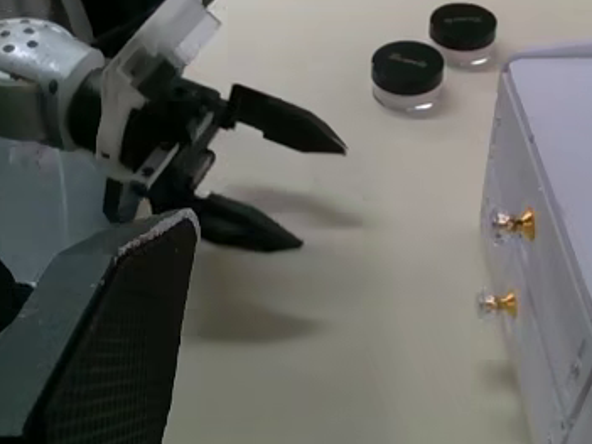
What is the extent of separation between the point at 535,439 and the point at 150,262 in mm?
252

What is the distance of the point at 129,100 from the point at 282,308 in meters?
0.13

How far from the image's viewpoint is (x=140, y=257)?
8.4 cm

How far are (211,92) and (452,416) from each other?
20.4 cm

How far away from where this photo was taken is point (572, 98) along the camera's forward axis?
274 mm

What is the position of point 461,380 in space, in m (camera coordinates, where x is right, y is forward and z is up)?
(0.081, 0.324, -0.077)

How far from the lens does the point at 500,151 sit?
0.31 metres

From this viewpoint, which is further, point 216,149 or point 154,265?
point 216,149

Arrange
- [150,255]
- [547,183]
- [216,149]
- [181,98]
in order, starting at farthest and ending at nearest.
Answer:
1. [216,149]
2. [181,98]
3. [547,183]
4. [150,255]

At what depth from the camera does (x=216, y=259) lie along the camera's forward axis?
15.21 inches

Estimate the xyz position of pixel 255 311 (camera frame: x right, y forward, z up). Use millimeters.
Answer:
(-20, 362, -47)

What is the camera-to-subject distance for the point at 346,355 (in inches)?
13.38

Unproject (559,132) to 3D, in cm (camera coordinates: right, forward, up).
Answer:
(10.8, 26.1, 3.7)

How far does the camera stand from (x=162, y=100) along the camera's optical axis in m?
0.32

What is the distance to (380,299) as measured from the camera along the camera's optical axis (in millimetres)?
359

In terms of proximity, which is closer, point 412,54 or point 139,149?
point 139,149

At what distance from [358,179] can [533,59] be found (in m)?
0.15

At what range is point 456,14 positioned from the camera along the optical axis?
50.1cm

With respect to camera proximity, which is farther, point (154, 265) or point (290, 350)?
point (290, 350)

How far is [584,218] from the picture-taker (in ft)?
0.75

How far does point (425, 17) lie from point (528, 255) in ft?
1.08

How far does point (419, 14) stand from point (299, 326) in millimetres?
320

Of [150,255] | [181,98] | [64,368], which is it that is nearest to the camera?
[64,368]
